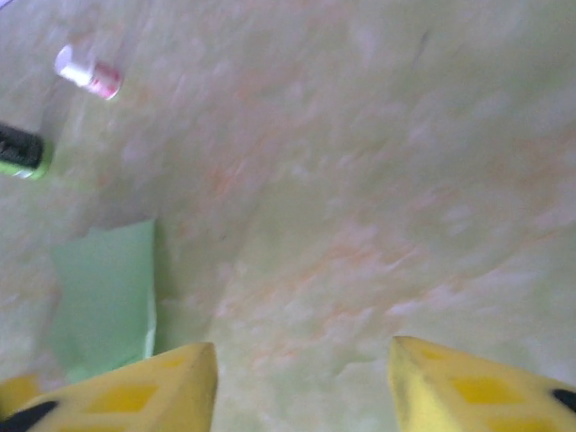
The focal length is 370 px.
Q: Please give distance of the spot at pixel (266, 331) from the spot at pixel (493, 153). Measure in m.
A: roughly 0.173 meters
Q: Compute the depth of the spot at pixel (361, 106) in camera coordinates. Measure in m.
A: roughly 0.237 meters
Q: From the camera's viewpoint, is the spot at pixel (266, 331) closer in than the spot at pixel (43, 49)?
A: yes
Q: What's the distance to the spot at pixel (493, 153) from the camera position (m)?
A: roughly 0.194 meters
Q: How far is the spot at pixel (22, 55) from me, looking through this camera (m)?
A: roughly 0.492 meters
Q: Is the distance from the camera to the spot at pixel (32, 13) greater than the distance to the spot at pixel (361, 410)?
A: yes
